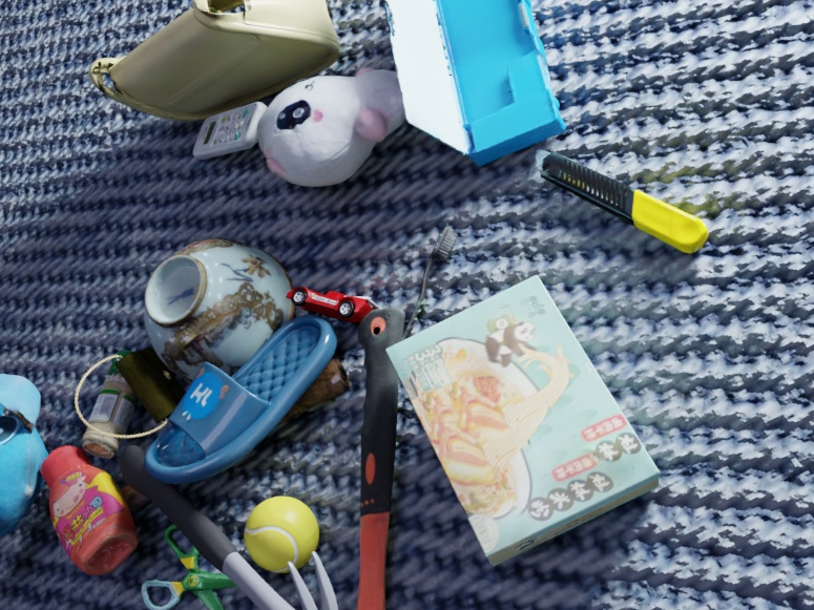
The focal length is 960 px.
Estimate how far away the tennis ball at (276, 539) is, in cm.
84.2
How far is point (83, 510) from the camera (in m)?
0.911
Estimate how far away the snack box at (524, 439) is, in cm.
76.7
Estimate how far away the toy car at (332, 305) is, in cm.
90.9
